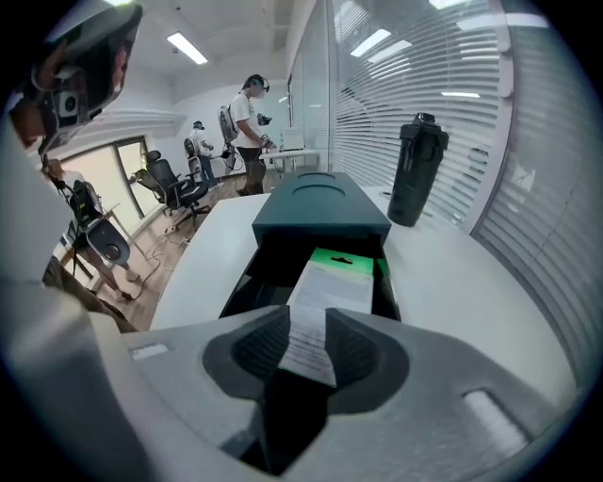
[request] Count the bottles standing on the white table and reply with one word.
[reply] One
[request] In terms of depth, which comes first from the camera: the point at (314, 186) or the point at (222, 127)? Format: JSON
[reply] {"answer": "point at (314, 186)"}
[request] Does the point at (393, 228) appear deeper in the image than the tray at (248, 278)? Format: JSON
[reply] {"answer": true}
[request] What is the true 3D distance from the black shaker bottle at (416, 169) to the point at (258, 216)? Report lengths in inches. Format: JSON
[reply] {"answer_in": 10.4}
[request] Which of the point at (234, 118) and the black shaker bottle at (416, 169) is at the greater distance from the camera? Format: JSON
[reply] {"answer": "point at (234, 118)"}
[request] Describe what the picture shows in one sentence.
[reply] A gripper holds a white and green package at the open drawer of a dark box on a white table, with a black bottle nearby and people wearing backpacks in the office behind.
